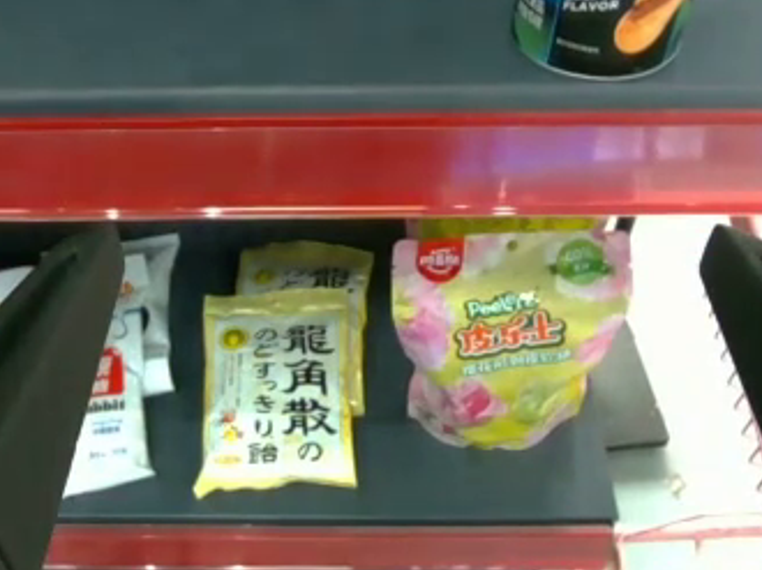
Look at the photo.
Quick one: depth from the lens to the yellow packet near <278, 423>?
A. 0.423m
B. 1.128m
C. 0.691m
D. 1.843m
C.
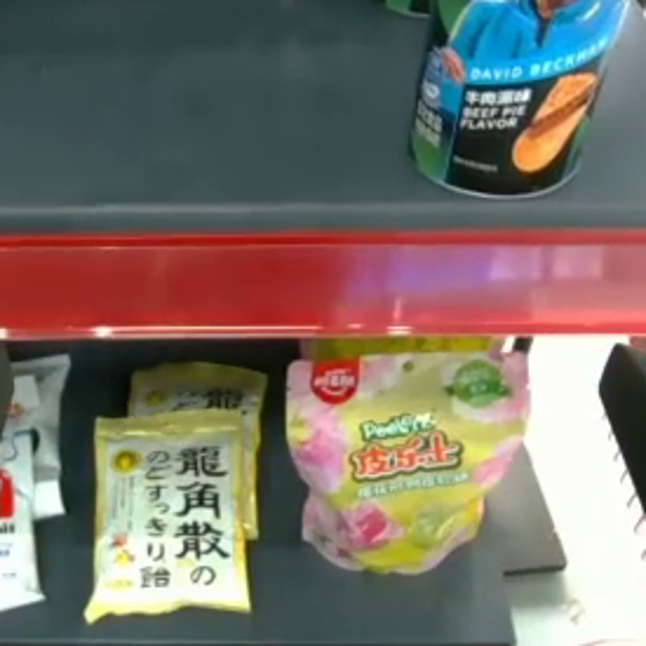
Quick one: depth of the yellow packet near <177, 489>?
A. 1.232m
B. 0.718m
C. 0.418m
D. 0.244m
B.
